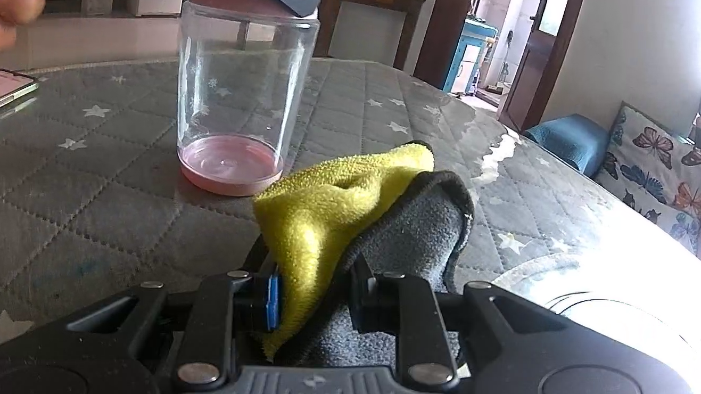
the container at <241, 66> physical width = 71 millimeters
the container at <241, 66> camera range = 199 millimeters
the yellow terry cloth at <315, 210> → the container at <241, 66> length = 101 millimeters
